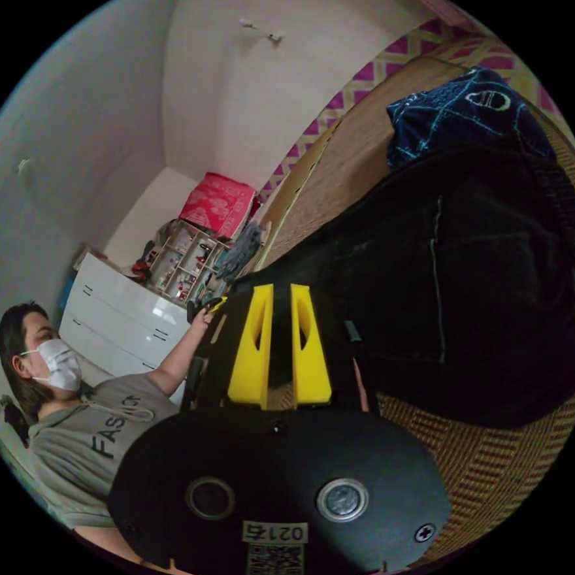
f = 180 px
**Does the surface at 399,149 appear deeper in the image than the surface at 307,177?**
no

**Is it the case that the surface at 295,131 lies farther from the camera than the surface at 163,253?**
no

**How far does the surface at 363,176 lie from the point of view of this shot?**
0.46m

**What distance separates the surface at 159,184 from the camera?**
2.89m

